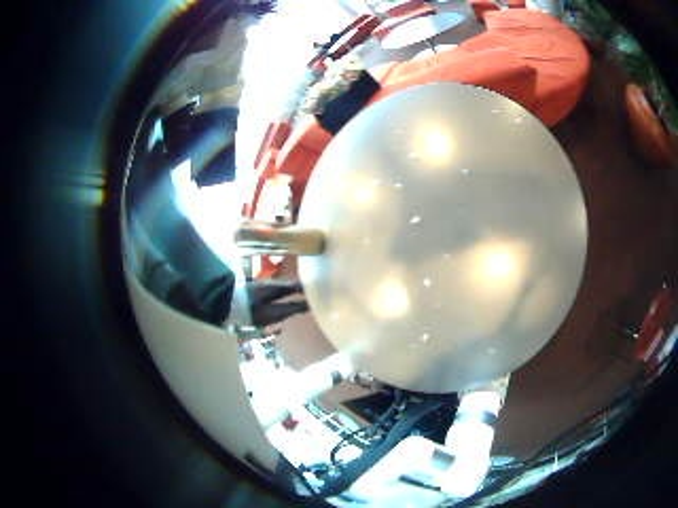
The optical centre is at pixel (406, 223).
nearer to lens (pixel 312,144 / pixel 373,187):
pixel 373,187
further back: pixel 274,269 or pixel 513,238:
pixel 274,269
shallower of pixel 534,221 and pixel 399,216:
pixel 534,221
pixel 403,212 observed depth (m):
0.363
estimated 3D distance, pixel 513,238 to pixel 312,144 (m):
1.671
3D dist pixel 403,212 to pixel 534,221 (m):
0.269
